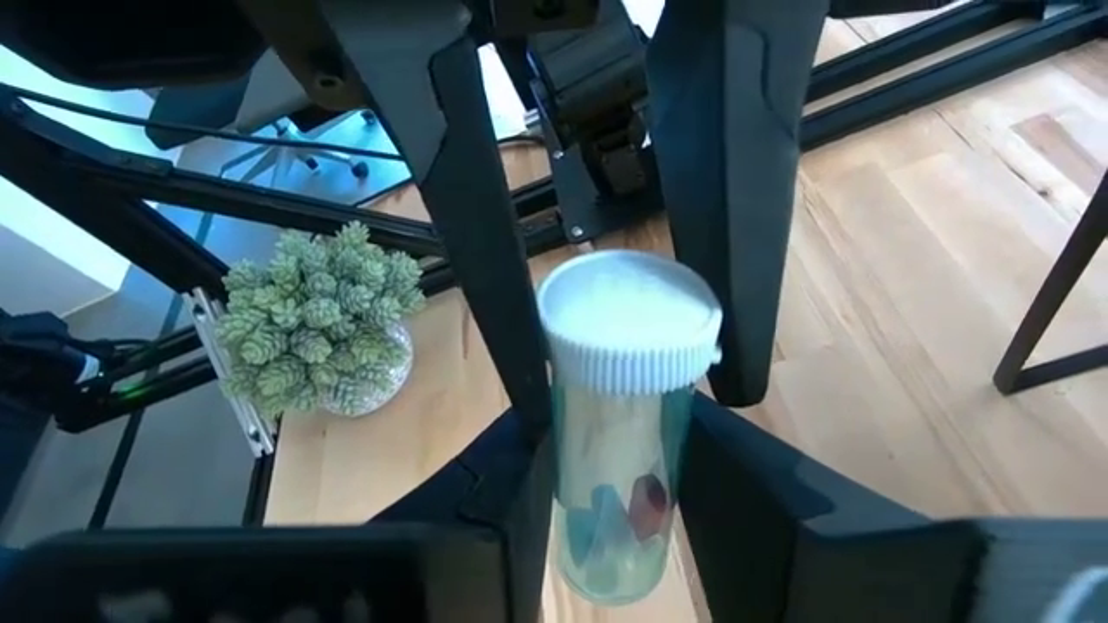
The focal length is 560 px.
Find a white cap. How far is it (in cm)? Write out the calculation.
Pixel: (629, 308)
Endpoints: (542, 322), (721, 322)
Apparent span = 721 - 542 = 179 px
Physical span ~ 2.5 cm
Depth = focal length * physical span / apparent span = 560 * 2.5 / 179 = 7.8 cm
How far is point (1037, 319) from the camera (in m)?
0.25
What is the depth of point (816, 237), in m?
0.41
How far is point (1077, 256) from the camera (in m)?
0.21
